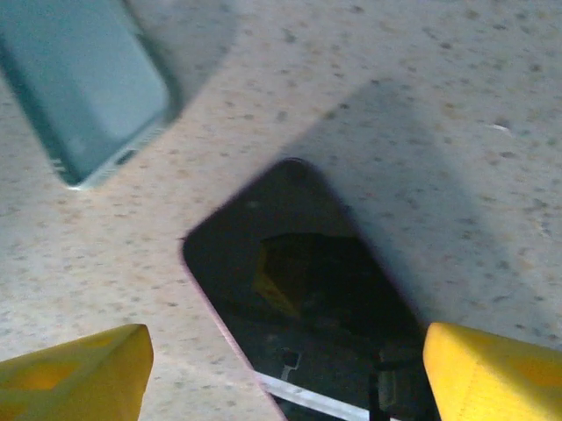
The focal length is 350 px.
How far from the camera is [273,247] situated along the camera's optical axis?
137 mm

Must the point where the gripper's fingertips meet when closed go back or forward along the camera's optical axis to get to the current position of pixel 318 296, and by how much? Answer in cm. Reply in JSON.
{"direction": "forward", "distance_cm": 4.0}

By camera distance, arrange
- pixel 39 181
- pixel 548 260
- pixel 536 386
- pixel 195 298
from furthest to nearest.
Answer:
pixel 39 181
pixel 195 298
pixel 548 260
pixel 536 386

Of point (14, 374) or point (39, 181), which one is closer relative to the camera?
point (14, 374)

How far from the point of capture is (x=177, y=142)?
0.158 m

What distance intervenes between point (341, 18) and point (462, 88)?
2.13 inches

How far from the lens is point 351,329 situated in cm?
13.1

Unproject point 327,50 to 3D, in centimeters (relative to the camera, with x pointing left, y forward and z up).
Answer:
(-1.8, 13.8, 6.6)

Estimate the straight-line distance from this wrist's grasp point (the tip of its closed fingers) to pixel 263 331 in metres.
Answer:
0.051

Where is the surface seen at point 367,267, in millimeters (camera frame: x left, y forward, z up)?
(-32, 128, -20)

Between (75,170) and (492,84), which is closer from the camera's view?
(492,84)

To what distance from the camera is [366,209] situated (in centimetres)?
13.6

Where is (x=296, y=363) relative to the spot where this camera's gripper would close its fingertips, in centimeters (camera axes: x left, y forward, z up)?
(-0.4, 4.6, -2.6)

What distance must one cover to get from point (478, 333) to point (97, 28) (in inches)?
7.81

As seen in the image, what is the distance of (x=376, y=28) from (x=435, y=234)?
8.3 cm

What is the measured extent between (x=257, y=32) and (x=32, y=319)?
192mm

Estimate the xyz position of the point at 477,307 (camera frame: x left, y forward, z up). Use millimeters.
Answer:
(-73, 127, -35)

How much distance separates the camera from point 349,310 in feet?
0.428

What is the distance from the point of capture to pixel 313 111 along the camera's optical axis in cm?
14.0

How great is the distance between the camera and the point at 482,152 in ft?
0.407

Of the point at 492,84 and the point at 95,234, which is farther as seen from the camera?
the point at 95,234

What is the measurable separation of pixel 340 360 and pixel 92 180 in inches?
5.49

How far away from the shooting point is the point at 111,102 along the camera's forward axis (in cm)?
16.4

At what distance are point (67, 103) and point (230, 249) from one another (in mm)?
116

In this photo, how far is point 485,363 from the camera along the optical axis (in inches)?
2.65

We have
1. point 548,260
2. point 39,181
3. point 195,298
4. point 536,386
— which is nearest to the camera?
point 536,386

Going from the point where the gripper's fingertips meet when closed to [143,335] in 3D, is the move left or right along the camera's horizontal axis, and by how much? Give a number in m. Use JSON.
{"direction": "left", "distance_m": 0.038}
